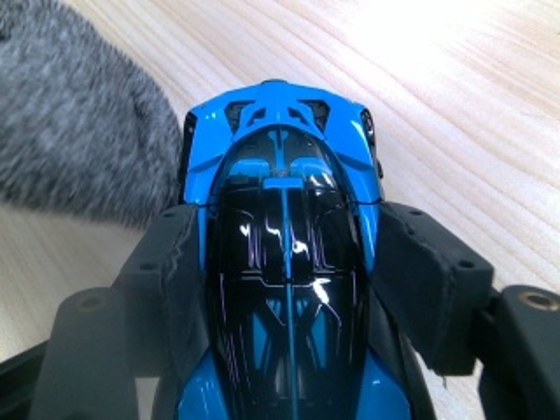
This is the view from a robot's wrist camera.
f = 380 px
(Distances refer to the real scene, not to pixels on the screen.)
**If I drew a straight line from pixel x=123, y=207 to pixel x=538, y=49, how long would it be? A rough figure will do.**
Taking depth into account, pixel x=123, y=207 and pixel x=538, y=49 are 8 in apart.

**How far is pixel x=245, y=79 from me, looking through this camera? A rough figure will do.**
The camera sees pixel x=245, y=79 at a depth of 7 in.

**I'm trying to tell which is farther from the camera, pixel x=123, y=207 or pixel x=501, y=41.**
Measured from the camera, the farther of pixel x=123, y=207 and pixel x=501, y=41 is pixel x=501, y=41.

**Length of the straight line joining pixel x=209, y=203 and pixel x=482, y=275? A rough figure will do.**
The actual distance between pixel x=209, y=203 and pixel x=482, y=275 is close to 3 in.

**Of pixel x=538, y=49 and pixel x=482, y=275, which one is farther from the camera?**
Comparing how far pixel x=482, y=275 and pixel x=538, y=49 are from the camera, the farther is pixel x=538, y=49.

